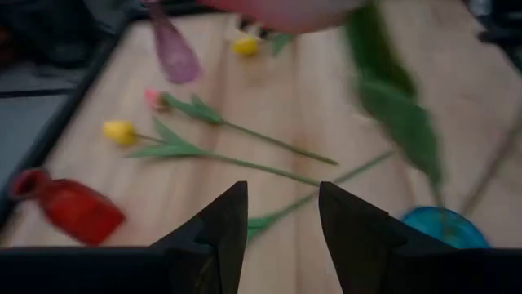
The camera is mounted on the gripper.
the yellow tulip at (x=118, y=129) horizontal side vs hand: Left.
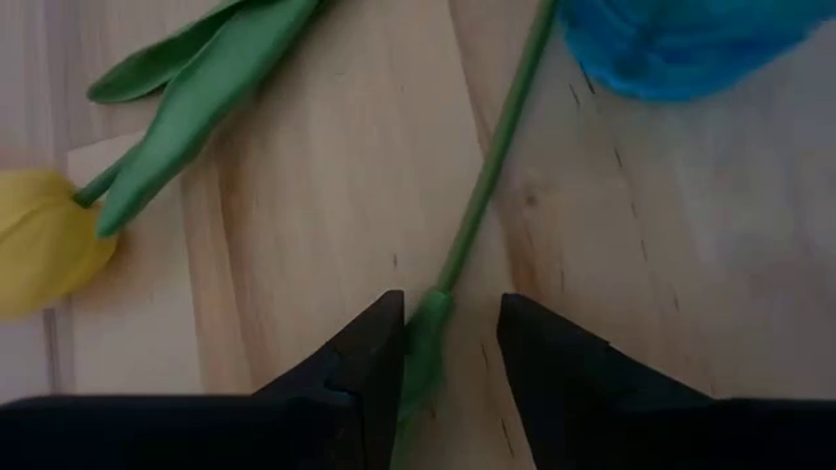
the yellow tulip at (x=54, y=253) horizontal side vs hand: Left.
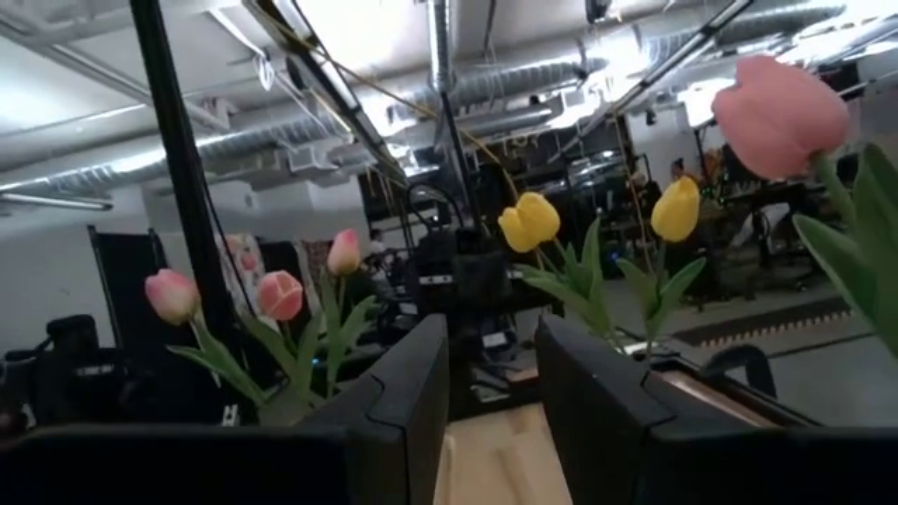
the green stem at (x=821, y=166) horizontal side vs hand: Right.
